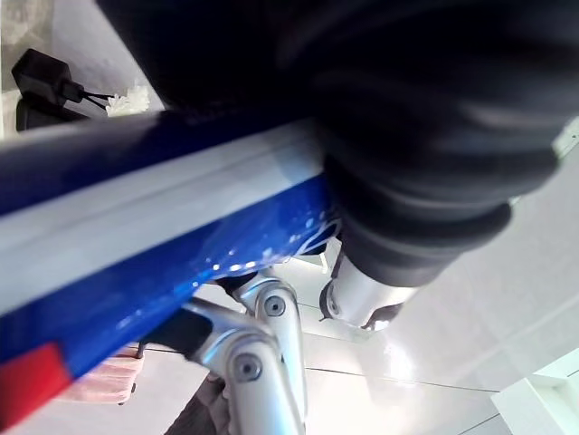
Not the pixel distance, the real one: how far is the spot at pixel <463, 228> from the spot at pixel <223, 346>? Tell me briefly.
Best guess: 7.5 cm.

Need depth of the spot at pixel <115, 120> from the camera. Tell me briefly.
Roughly 7.5 cm.

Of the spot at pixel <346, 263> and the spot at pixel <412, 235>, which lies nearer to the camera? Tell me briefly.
Closer: the spot at pixel <412, 235>

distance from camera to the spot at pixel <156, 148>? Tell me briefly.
Depth: 6.8 cm.

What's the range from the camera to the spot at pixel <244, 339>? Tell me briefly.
8.4 cm, roughly.

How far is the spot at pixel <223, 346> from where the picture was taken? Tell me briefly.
The camera is 8.2 cm from the spot at pixel <223, 346>.

